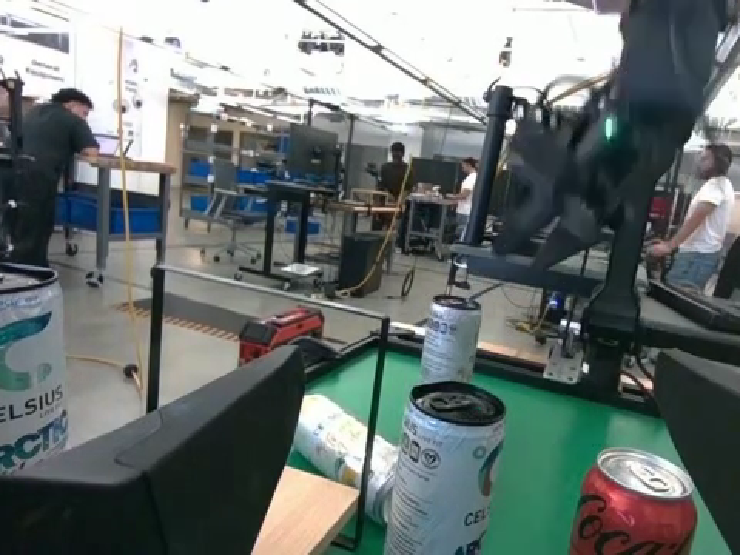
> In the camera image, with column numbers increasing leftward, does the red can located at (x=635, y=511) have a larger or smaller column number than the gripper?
smaller
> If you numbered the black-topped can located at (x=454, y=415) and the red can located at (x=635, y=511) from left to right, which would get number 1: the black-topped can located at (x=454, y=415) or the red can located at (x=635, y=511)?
the black-topped can
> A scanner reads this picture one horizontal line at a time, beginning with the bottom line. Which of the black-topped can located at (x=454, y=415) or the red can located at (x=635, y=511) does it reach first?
the red can
